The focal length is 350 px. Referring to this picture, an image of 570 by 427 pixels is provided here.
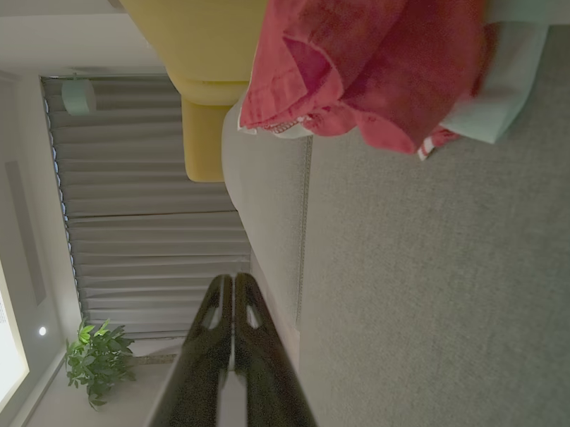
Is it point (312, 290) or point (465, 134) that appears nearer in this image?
point (465, 134)

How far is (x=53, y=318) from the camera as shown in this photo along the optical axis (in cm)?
353.3

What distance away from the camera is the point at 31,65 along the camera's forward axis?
255.1 cm

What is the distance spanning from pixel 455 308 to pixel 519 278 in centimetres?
3.6

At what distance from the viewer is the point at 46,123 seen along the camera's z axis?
3176mm

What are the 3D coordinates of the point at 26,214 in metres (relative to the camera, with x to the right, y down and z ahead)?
(-2.575, -0.013, 3.147)

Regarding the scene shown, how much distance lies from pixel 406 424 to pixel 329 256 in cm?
15.0

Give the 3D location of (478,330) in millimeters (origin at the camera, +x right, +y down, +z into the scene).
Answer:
(82, 51, 156)

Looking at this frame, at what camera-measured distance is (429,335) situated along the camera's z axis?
0.183 metres

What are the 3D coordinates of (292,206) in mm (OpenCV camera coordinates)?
(12, -12, 622)

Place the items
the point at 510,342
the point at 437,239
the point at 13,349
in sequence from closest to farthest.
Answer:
the point at 510,342, the point at 437,239, the point at 13,349

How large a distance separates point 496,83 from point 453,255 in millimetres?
72

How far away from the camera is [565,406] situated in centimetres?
12.0

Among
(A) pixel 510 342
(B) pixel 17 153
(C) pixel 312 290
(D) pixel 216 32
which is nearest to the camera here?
(A) pixel 510 342

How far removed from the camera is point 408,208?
20.7 cm

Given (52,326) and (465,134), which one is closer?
(465,134)

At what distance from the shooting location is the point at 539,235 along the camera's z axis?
13.5 cm

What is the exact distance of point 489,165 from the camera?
6.17 inches

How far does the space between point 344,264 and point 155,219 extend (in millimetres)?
3658

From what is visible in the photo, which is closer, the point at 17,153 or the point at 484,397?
the point at 484,397

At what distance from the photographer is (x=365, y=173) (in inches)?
10.13

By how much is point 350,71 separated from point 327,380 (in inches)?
10.94

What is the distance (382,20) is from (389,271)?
0.142 metres
